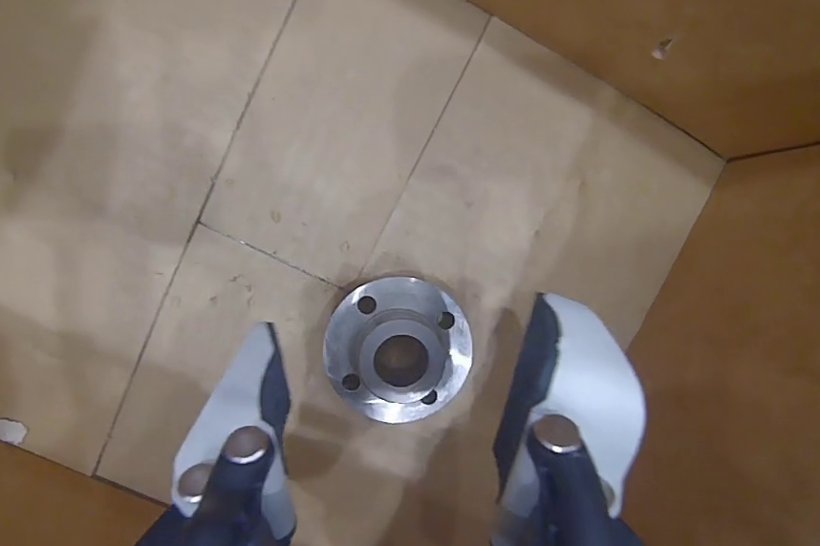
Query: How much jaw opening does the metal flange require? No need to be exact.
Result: 5 cm.
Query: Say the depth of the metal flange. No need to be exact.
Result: 17 cm.
